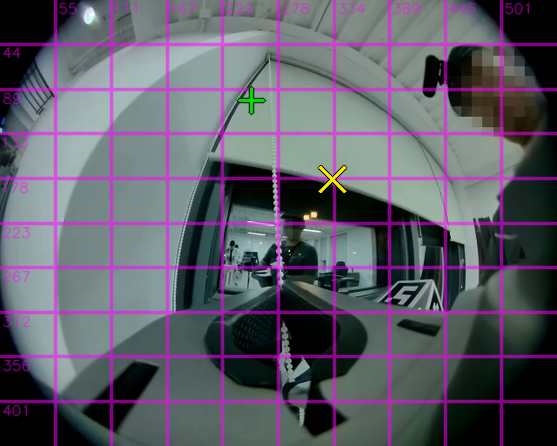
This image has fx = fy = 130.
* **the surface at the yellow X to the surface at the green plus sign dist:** 414mm
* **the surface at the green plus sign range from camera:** 375mm
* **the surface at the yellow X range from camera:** 345mm
